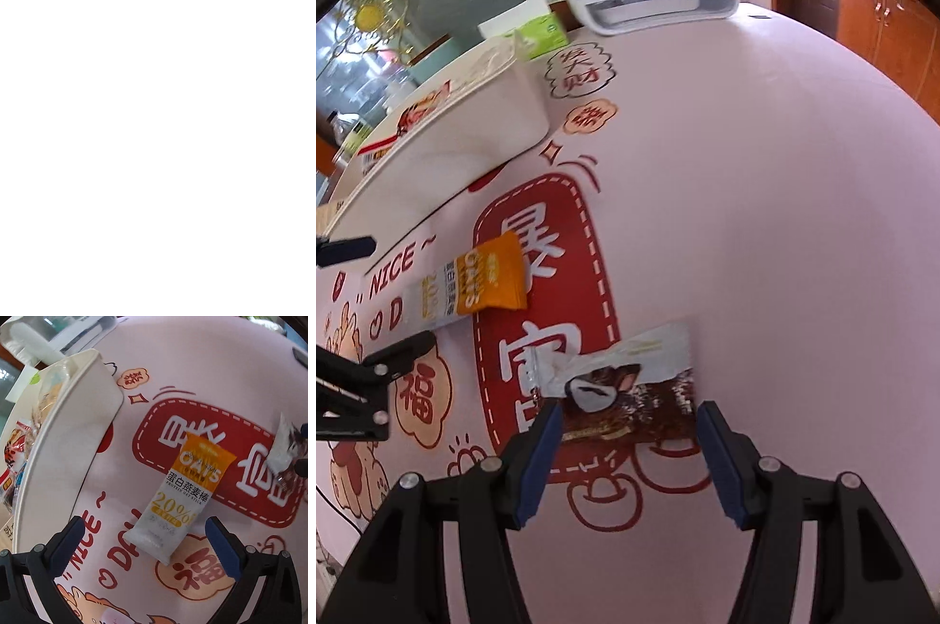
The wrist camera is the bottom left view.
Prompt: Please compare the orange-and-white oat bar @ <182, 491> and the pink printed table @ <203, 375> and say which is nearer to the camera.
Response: The orange-and-white oat bar.

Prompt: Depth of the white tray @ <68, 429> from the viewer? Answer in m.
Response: 0.119 meters.

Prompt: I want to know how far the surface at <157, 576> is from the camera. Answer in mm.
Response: 121 millimeters.

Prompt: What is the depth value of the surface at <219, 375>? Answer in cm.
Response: 15.1 centimeters.

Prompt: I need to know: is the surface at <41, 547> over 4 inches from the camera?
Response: No.

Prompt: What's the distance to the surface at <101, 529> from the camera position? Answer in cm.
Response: 15.1 centimeters.

